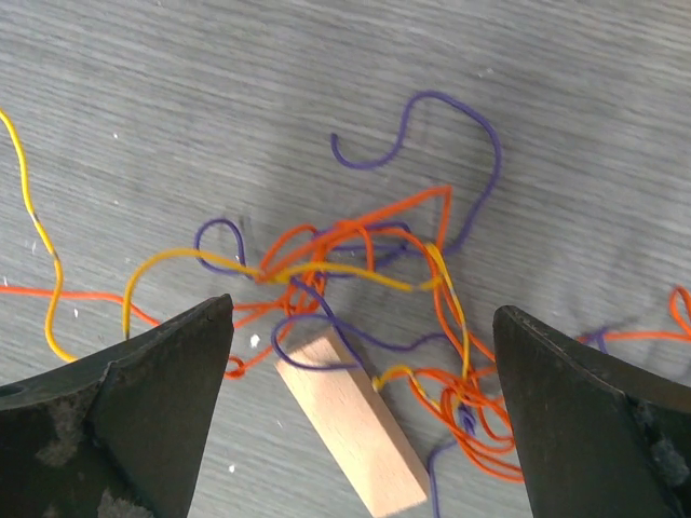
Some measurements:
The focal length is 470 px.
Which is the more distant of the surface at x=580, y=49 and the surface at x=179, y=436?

The surface at x=580, y=49.

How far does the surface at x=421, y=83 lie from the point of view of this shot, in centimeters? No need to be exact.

About 16 centimetres.

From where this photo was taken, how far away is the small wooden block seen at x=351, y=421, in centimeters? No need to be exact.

About 18 centimetres.

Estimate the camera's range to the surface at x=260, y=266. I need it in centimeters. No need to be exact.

About 18 centimetres.

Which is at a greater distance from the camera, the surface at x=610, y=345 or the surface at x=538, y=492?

The surface at x=610, y=345.

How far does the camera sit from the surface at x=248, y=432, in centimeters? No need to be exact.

About 20 centimetres.

